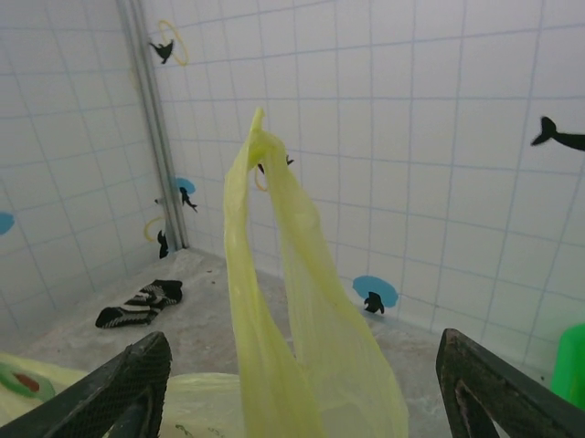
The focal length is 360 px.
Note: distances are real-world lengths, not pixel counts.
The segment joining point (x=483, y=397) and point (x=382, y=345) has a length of 535 mm.
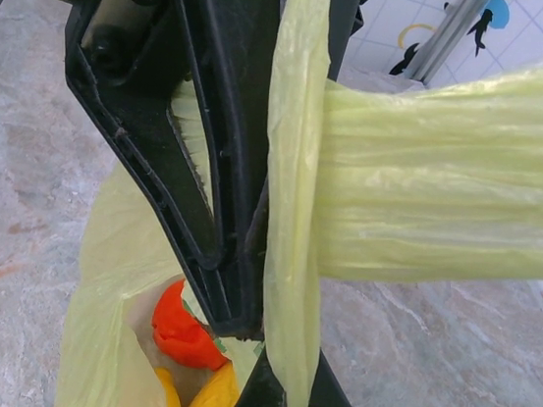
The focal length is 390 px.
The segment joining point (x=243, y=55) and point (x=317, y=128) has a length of 18 mm.
